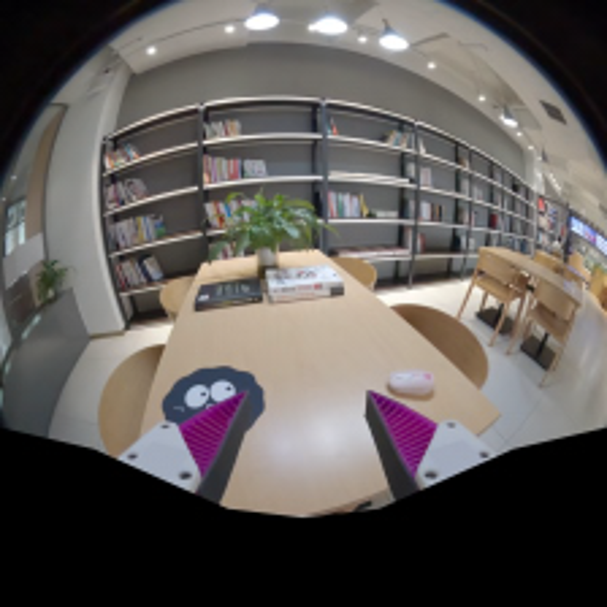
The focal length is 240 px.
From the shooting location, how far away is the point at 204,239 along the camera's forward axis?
1922 millimetres

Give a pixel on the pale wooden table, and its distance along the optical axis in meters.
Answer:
[285,340], 0.617 meters

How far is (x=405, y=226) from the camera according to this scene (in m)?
2.609

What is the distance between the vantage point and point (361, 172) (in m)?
2.275

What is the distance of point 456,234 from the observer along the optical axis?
2.908 m

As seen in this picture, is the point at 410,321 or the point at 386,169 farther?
the point at 386,169

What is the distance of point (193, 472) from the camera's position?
6.5 cm

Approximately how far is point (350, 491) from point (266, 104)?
2563 mm

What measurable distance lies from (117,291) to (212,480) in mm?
2647

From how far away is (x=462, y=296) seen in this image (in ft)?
8.346

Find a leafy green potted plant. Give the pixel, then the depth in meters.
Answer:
[269, 223], 0.890 meters

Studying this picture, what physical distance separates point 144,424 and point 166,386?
119 millimetres

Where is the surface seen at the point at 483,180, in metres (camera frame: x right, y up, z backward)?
(2.966, 2.023, -2.605)

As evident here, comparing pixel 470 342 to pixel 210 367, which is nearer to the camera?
pixel 210 367

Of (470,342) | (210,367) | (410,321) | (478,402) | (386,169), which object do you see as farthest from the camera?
(386,169)

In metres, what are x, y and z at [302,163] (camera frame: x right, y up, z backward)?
(-0.019, 1.408, -2.114)

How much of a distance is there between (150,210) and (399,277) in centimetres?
309.4

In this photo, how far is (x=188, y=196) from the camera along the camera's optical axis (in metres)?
1.994

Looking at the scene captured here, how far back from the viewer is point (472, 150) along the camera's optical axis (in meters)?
2.198
